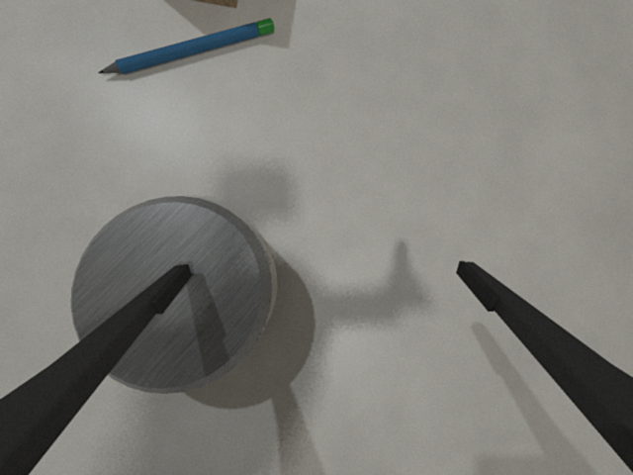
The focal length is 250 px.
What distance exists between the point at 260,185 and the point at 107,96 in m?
0.11

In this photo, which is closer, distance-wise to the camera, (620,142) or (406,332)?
(406,332)

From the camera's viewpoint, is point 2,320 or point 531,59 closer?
point 2,320

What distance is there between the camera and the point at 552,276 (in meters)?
0.15

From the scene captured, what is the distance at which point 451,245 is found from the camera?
15.1cm

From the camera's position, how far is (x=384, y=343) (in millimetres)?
142

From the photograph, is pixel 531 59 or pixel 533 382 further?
pixel 531 59

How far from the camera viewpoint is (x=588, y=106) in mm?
167

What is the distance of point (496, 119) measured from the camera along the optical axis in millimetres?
162

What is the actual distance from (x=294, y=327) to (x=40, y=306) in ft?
0.45

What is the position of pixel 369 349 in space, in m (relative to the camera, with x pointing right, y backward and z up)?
(0.030, -0.141, -0.064)

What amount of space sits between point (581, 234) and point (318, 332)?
0.18 meters

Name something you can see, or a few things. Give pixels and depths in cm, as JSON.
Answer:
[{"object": "pen", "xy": [190, 47], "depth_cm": 14.8}, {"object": "can", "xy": [203, 307], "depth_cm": 10.5}]

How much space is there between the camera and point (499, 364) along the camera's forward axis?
145 mm

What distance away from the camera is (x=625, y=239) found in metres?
0.16

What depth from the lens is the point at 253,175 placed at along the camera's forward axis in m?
0.15

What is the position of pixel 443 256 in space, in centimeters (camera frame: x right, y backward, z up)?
(7.7, -15.0, -1.2)

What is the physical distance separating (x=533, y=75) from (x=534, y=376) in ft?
0.63
